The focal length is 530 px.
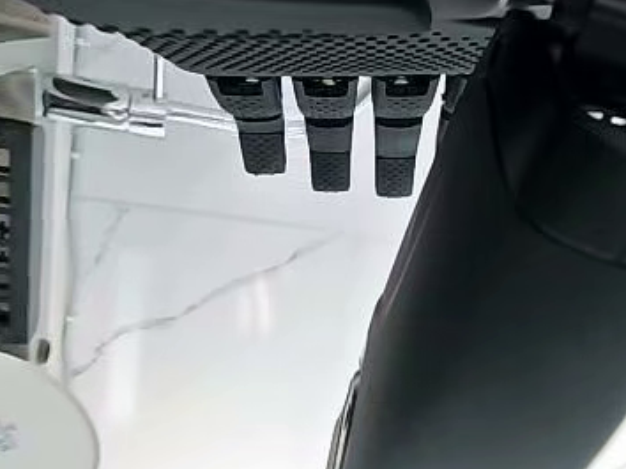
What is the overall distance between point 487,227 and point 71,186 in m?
0.675

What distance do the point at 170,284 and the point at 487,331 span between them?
71.0 centimetres

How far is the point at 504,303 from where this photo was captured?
63mm

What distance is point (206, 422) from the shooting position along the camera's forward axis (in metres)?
0.852

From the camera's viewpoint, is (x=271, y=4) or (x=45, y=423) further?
(x=45, y=423)

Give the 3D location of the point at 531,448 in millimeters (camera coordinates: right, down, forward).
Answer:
(30, 29, 73)

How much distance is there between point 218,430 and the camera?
0.863 metres

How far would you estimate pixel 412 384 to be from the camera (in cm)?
7.5

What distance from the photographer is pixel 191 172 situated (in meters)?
0.680

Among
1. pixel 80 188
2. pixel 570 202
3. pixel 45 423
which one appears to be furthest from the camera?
pixel 80 188

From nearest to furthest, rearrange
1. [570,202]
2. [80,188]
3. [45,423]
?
1. [570,202]
2. [45,423]
3. [80,188]

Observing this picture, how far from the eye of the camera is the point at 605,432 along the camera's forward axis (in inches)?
2.74

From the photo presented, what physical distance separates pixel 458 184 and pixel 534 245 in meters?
0.011

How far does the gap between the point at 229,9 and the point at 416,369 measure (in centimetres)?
5.3

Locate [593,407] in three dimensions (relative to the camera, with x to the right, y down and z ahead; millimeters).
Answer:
(36, 22, 67)

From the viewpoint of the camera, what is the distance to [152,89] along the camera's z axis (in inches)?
20.56

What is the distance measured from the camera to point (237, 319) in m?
0.784

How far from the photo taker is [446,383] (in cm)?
7.1

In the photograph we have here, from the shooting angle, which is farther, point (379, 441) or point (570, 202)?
point (379, 441)

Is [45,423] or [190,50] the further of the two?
[45,423]

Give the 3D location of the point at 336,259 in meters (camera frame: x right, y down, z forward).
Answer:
(0.035, 0.035, 0.771)

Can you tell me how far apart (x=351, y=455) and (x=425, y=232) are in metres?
0.045

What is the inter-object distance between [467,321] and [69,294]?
73.4 cm
